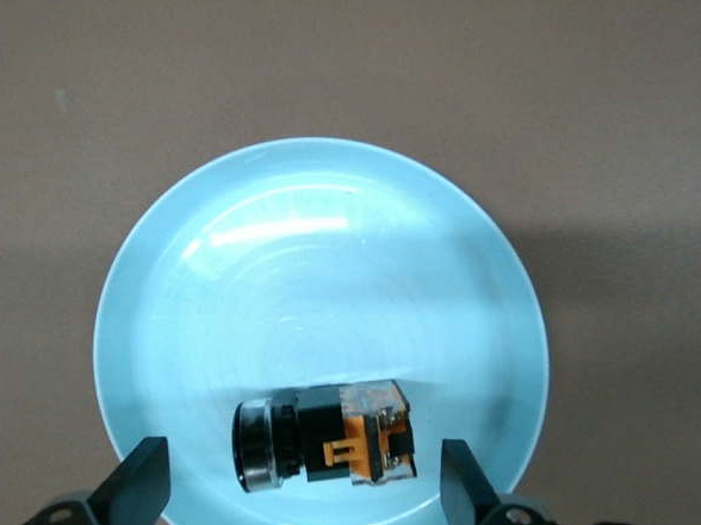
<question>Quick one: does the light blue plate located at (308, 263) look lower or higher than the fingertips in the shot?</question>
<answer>Higher</answer>
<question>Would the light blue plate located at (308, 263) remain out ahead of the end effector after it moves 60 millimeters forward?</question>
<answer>No</answer>
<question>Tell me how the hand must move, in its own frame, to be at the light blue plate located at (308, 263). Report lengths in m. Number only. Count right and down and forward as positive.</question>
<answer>-0.001, -0.071, 0.036</answer>
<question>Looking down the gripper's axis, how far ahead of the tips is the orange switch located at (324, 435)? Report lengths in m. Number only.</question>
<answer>0.007</answer>
